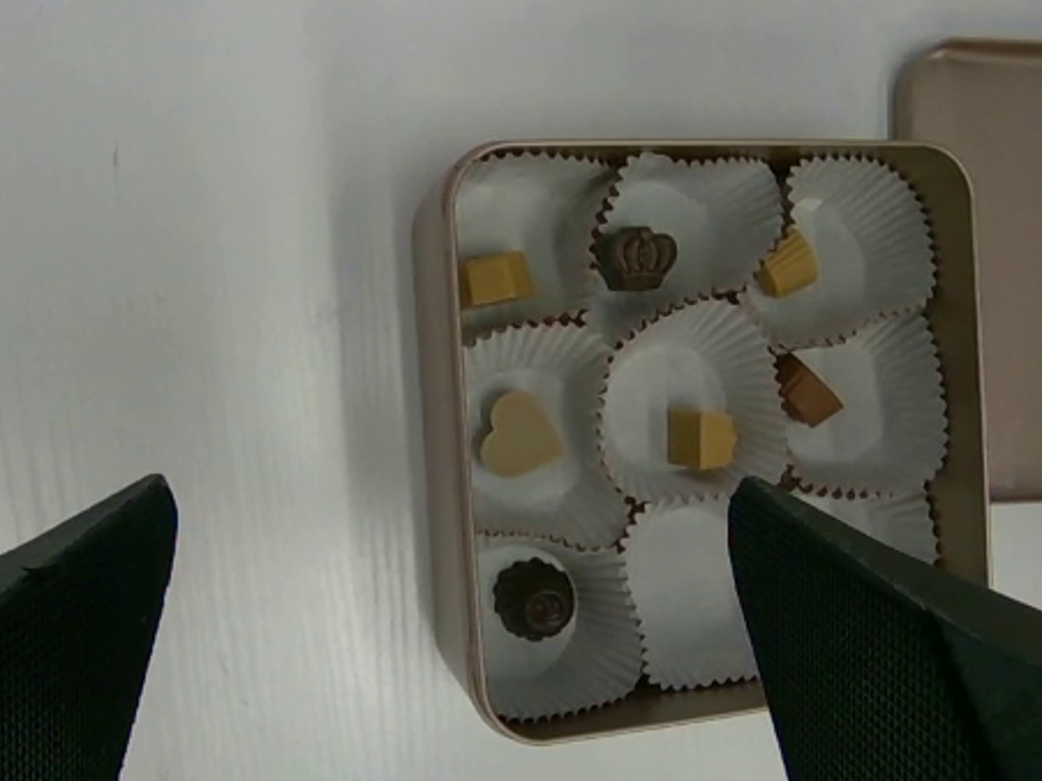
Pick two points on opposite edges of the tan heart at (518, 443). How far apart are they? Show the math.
Physical span ≈ 2.6 cm
Endpoints: (497, 401), (531, 469)
Apparent span = √((531 - 497)² + (469 - 401)²) = 76 px
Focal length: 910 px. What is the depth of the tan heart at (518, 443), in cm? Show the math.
Depth = focal length × physical span / apparent span = 910 × 2.6 / 76 = 31.1 cm
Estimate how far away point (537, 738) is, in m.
0.279
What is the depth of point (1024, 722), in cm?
7.3
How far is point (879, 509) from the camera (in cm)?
33.2
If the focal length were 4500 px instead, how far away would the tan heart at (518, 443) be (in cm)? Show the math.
Depth = focal length × physical span / apparent span = 4500 × 2.6 / 76 = 153.9 cm
